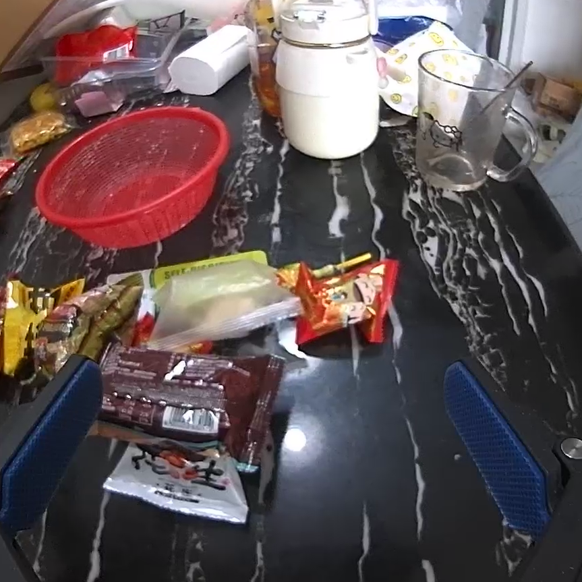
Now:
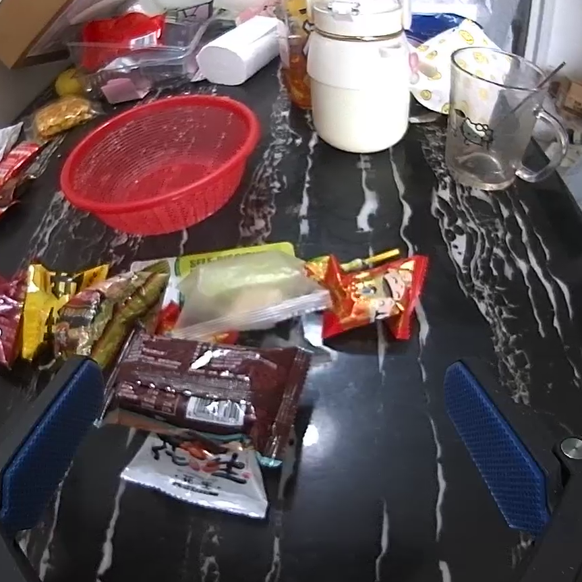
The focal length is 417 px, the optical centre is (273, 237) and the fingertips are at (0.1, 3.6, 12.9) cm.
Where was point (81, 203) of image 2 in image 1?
[57, 218]
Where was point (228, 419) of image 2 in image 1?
[203, 427]
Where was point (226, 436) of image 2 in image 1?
[203, 444]
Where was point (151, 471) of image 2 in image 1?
[133, 480]
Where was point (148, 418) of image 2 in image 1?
[126, 429]
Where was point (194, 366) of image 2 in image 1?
[168, 376]
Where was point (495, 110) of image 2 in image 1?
[465, 112]
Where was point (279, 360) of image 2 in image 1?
[252, 368]
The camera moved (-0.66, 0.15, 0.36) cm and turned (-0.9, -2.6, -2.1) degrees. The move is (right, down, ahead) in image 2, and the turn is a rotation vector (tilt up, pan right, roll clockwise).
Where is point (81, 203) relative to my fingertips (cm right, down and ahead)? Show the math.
In image 1: (57, 218)
Lens distortion: too large to triangulate
Depth ~ 29.3 cm
Right of the camera ~ -14.6 cm
Down from the camera ~ -2.6 cm
Offset = (right, down, depth) - fingertips = (-14.6, -2.6, 29.3) - (0.1, 3.6, 12.9) = (-14.7, -6.2, 16.4) cm
Between the fingers? no
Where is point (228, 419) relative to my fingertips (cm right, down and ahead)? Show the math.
In image 1: (203, 427)
Lens distortion: too large to triangulate
Depth ~ 17.3 cm
Right of the camera ~ -2.0 cm
Down from the camera ~ 8.1 cm
Offset = (right, down, depth) - fingertips = (-2.0, 8.1, 17.3) - (0.1, 3.6, 12.9) = (-2.1, 4.5, 4.4) cm
Between the fingers? no
